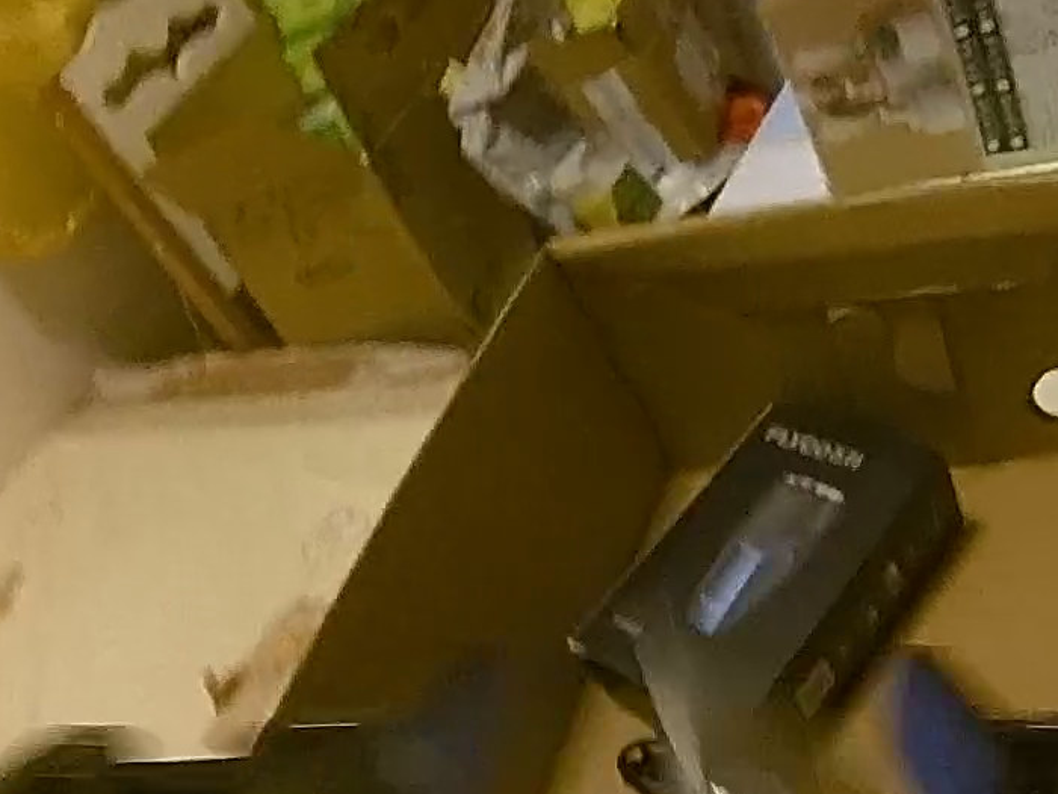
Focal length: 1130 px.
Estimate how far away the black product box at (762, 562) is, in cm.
40.6
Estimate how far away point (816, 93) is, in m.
0.564
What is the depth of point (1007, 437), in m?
0.421
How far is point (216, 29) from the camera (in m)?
1.366
